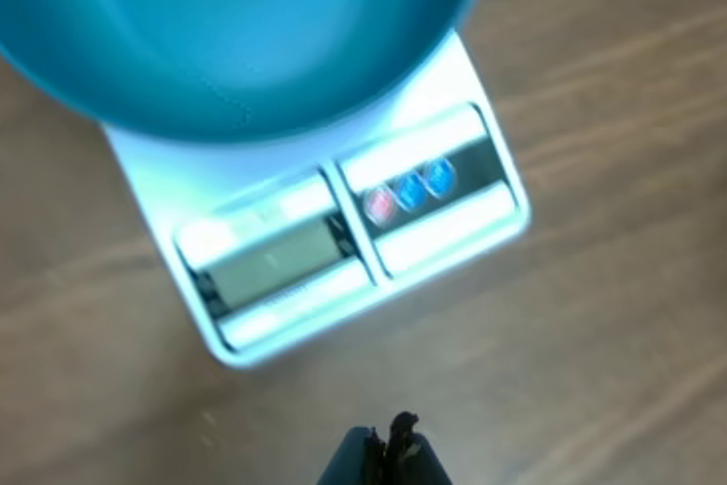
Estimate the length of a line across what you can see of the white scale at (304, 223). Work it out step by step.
Physical size ~ 15.2 cm
Edges: (163, 254), (489, 106)
Size in pixels = sqrt((489 - 163)**2 + (254 - 106)**2) = 358 px
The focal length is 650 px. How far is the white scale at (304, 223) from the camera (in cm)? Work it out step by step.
Depth = focal length * physical size / size in pixels = 650 * 15.2 / 358 = 27.6 cm
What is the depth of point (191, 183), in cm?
26.1
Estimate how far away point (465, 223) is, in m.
0.287
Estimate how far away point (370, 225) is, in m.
0.277
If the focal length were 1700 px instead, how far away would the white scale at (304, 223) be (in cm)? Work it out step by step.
Depth = focal length * physical size / size in pixels = 1700 * 15.2 / 358 = 72.2 cm
